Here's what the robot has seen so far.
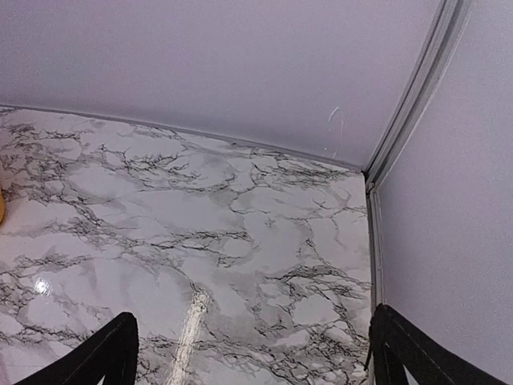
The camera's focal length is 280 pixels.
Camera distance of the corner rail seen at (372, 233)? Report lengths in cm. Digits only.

38.5

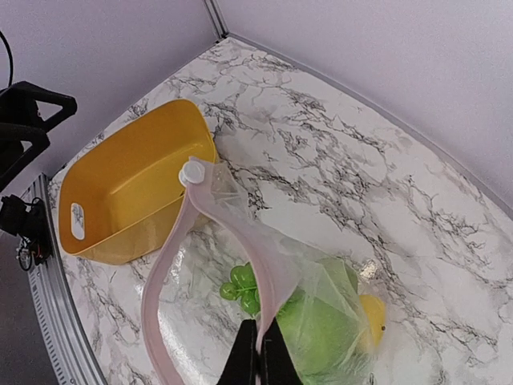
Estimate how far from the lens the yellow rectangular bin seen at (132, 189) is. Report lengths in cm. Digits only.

53.9

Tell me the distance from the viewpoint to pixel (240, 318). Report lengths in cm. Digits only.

37.2

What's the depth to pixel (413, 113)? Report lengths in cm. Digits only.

42.6

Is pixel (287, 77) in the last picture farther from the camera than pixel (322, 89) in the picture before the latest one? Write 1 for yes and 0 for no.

1

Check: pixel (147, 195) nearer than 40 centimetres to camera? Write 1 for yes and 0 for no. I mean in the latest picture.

0

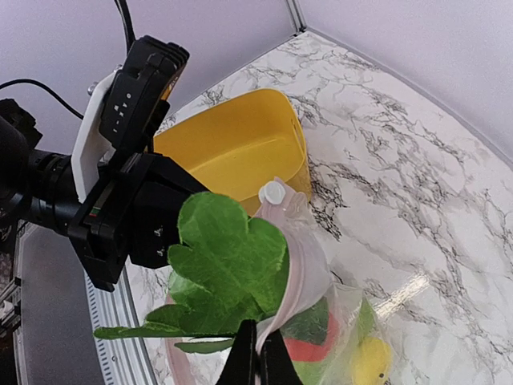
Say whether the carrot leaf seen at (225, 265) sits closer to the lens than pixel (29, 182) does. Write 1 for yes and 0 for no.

1

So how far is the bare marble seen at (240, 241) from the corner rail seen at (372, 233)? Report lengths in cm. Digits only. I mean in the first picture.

20.0

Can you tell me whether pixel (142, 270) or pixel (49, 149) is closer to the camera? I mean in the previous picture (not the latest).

pixel (142, 270)

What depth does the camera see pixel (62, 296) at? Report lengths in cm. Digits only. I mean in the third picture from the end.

26.7

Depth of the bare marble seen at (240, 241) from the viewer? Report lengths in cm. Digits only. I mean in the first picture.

35.3

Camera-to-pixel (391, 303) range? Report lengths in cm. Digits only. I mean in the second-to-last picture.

32.5

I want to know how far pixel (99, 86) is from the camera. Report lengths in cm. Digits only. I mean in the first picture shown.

47.1

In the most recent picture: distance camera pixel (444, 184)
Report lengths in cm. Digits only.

36.3

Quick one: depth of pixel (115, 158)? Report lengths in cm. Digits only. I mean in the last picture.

15.7

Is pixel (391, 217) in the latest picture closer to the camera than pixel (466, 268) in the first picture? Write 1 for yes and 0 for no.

0

